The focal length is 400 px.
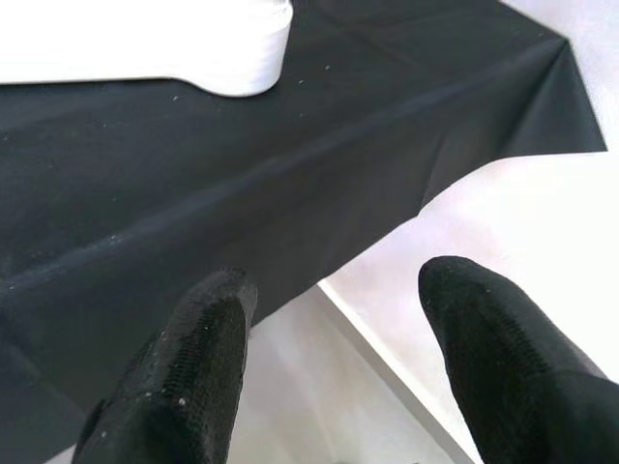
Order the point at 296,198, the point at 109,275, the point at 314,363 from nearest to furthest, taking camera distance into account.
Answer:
the point at 109,275 → the point at 296,198 → the point at 314,363

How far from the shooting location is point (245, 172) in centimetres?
19.9

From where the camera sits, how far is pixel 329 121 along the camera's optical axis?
233 mm

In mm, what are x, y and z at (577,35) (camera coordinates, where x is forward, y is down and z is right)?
(344, -172, 233)

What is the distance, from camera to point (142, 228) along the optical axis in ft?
0.572

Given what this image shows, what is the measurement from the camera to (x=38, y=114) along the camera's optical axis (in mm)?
191

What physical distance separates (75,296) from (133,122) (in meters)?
0.091

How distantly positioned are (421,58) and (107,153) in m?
0.226

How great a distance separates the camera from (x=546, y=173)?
0.422 metres

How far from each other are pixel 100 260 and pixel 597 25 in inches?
16.32

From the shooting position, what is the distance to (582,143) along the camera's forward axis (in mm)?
381

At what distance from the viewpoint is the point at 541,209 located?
1.462ft

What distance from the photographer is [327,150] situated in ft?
0.737

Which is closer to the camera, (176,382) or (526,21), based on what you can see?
(176,382)

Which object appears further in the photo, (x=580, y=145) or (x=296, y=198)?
(x=580, y=145)

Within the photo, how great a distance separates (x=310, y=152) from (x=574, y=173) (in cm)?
32.6

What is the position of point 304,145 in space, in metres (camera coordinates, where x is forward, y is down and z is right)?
(0.218, -0.047, -0.005)

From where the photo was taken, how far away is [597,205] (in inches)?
15.76

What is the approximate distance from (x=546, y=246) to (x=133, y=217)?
1.505ft

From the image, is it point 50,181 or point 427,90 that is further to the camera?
point 427,90

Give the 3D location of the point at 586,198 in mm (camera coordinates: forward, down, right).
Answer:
(404, -34, 283)

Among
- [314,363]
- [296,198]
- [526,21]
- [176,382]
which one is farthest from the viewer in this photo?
[314,363]
